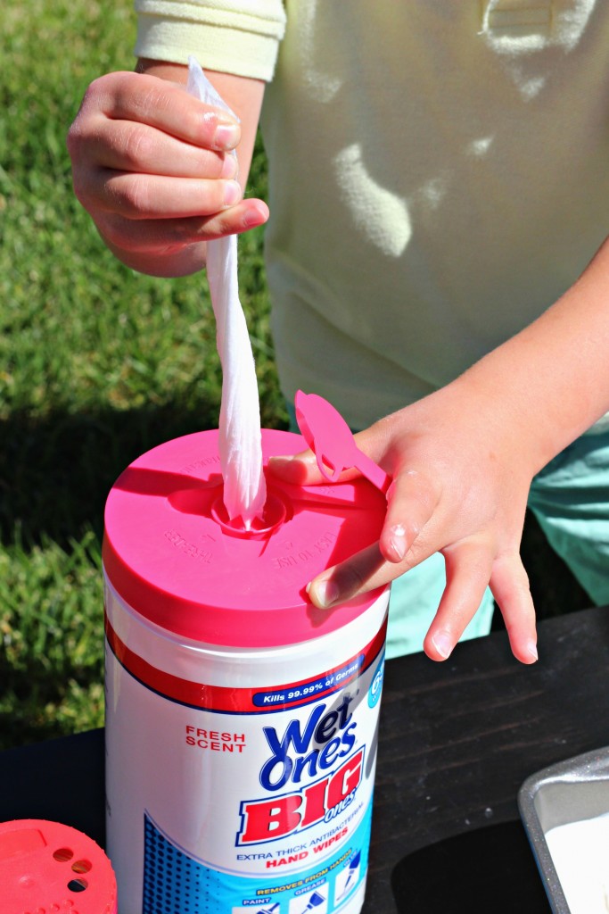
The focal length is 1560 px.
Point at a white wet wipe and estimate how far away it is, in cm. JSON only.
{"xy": [234, 364], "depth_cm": 59.5}
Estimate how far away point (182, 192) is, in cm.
63.9
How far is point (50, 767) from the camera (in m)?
0.736
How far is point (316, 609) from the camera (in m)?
0.555
